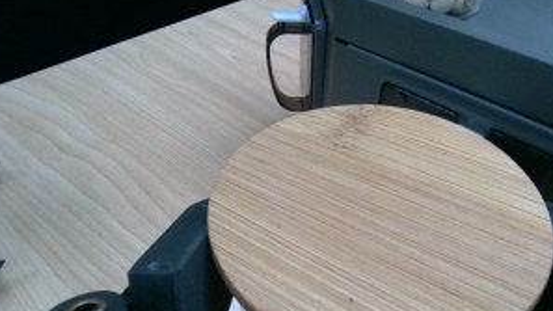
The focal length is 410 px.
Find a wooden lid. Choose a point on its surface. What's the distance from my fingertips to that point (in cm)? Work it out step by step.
Where the fingertips would meet: at (366, 227), depth ≈ 11.2 cm
Wooden lid: at (382, 241), depth ≈ 6.3 cm
Ahead = object depth - fingertip depth = 6.3 - 11.2 = -4.9 cm
Right of the fingertips ≈ -0.1 cm
Down from the fingertips ≈ -0.2 cm
Distance = √(ahead² + right² + down²) = √((-4.9)² + (-0.1)² + (-0.2)²) = 4.9 cm
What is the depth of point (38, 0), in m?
0.928
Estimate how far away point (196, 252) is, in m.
0.071
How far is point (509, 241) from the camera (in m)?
0.064
